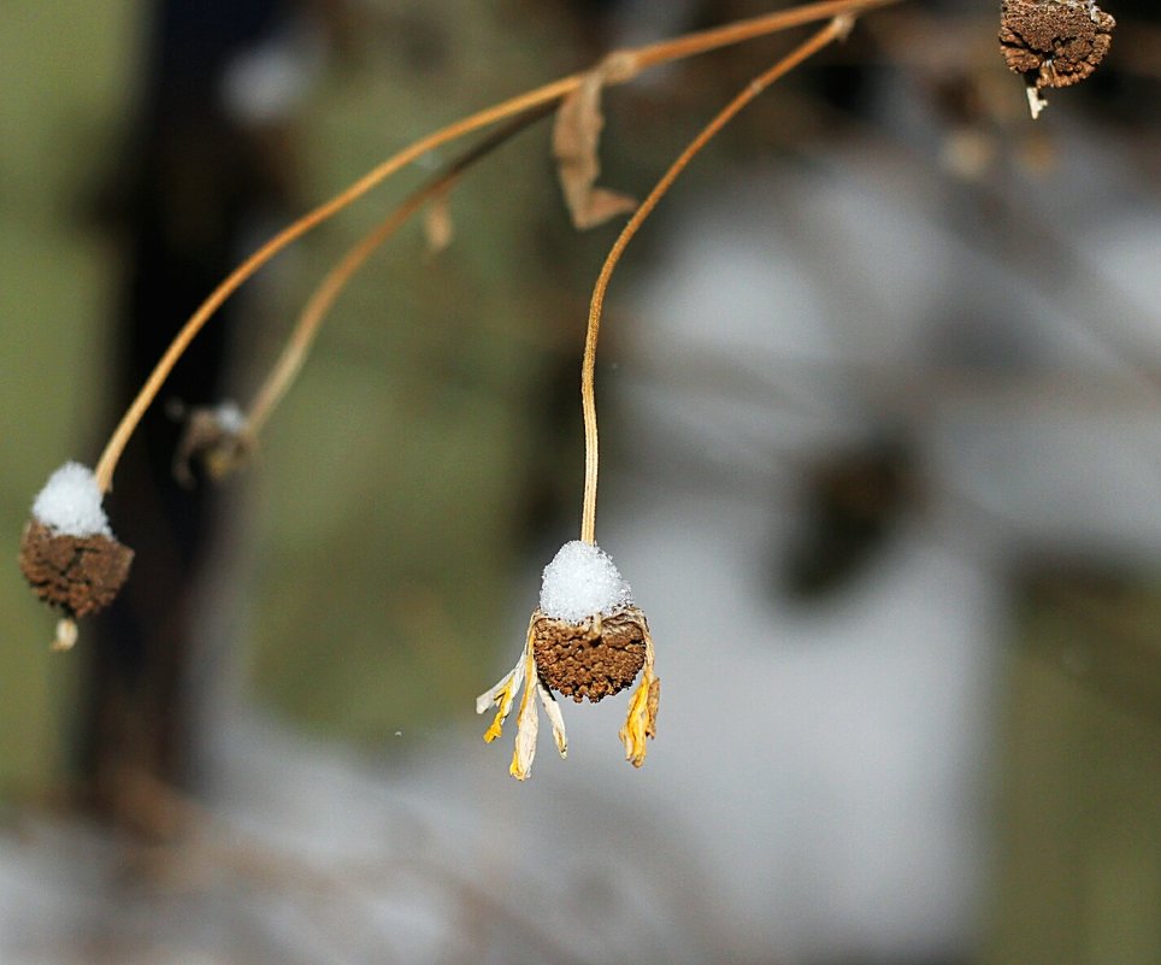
1. Please compute the straight-line distance between the curled brown leaf at [584, 152] and the snow cap on flower at [583, 584]. Round it.
0.07 m
2. Range to the curled brown leaf? Round it.
0.25 m
3. Depth estimate for the dried flower head at [579, 657], please. Round it.
0.21 m
4. Give an estimate of the distance between the dry plant stem at [628, 236] and the dried flower head at [579, 657]. Round it.
0.05 m
5. More than 0.1 m between the camera and the snow cap on flower at [583, 584]?
yes
6. How far is the snow-covered bud at [71, 547] from me, looking through this camera? Round it.
0.23 m
